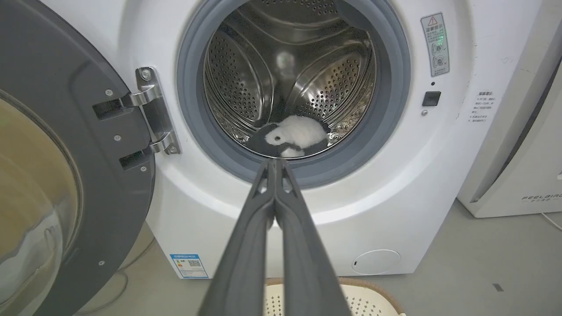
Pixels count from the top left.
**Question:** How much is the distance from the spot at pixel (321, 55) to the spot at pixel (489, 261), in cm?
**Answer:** About 76.2 centimetres.

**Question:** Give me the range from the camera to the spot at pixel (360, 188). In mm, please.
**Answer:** About 407 millimetres.

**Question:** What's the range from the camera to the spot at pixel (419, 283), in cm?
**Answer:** About 53.4 centimetres.

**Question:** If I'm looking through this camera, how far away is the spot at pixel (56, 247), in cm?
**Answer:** About 20.2 centimetres.

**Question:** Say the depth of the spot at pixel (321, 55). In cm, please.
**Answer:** About 64.0 centimetres.

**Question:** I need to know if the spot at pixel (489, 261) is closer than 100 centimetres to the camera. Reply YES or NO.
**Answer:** YES.

